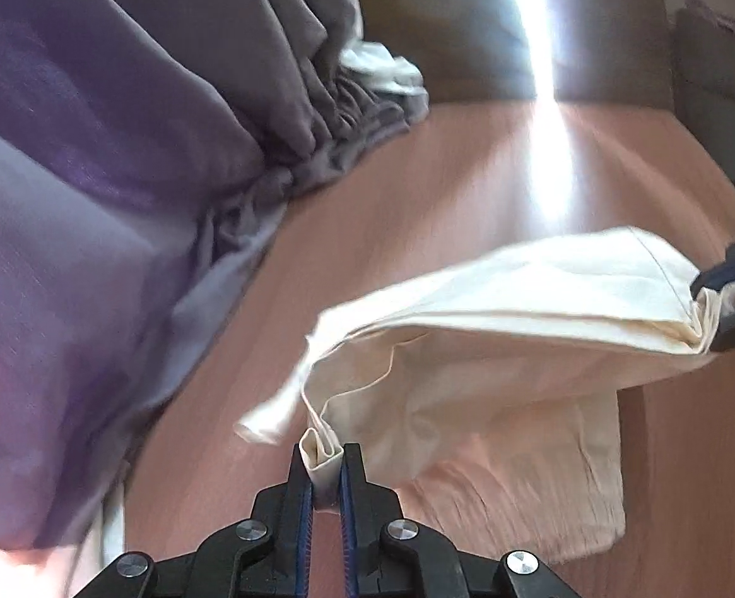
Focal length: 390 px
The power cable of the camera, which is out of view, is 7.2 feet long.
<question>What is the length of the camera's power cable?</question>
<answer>7.2 feet</answer>
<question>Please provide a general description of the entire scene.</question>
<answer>A cream-coloured cloth is held up by a black gripper at the bottom and by another dark object at the right edge, above a reddish-brown surface. A large gathered purple and grey fabric occupies the left side. A bright streak of light reflects on the surface near the top.</answer>
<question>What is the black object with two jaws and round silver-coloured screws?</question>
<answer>A gripper</answer>
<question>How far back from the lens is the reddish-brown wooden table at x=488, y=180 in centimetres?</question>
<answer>Approx. 39.7 cm.</answer>
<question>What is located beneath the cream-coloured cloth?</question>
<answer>A reddish-brown tabletop</answer>
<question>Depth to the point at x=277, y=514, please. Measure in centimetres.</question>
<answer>Approx. 8.1 cm.</answer>
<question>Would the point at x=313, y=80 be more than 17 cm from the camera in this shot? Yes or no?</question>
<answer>Yes.</answer>
